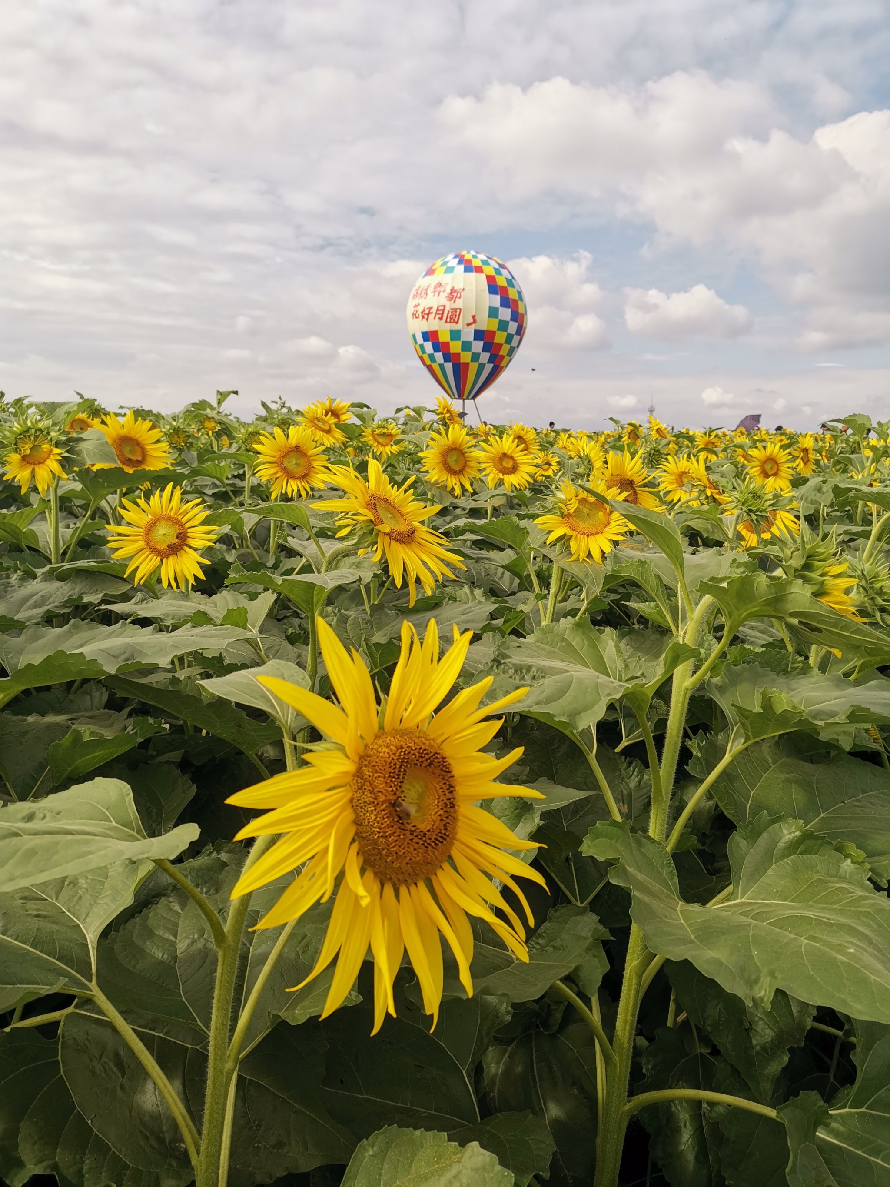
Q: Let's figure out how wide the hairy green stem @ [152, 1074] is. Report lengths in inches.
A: 0.3in
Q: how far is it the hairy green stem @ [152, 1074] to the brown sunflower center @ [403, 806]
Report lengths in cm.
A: 25.8cm
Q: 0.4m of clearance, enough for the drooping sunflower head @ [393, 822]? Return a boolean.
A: true
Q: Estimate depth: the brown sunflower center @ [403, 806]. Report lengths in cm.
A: 60.0cm
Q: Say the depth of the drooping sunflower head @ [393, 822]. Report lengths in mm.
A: 599mm
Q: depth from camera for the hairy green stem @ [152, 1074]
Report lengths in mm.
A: 646mm
